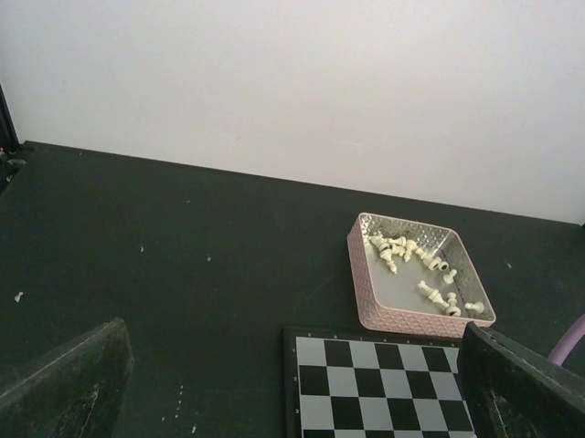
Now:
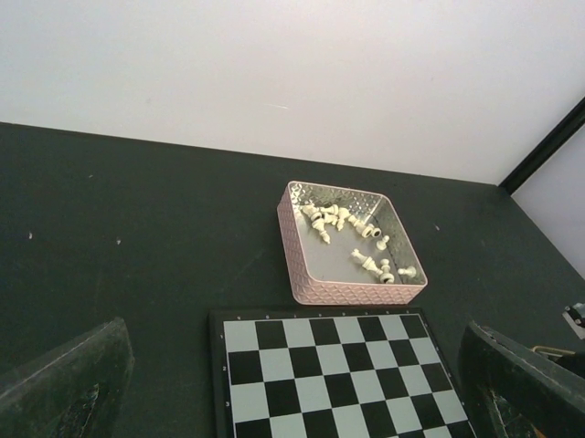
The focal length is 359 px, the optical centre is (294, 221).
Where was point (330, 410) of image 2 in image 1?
[392, 431]
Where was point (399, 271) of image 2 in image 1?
[467, 305]
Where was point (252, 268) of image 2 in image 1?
[322, 291]
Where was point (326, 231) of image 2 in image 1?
[393, 261]
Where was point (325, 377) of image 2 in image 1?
[388, 399]
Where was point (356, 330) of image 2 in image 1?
[420, 359]
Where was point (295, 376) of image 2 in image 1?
[359, 395]
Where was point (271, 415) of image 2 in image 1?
[335, 427]
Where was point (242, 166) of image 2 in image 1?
[316, 197]
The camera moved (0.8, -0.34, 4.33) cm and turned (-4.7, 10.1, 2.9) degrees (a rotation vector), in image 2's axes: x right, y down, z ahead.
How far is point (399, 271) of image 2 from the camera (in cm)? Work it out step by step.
Same point in image 1: (467, 305)
Lens distortion: small
Without the rotation = (467, 305) rotated by (4.7, -10.1, -2.9) degrees = (396, 263)
Shift in y = 263 − 271 = -8 px, too small to triangulate
Depth ≈ 48.5 cm
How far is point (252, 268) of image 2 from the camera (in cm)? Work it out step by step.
Same point in image 1: (322, 291)
Lens distortion: small
Without the rotation = (322, 291) rotated by (4.7, -10.1, -2.9) degrees = (261, 261)
Shift in x = 261 − 252 = 9 px, too small to triangulate
Depth ≈ 44.5 cm
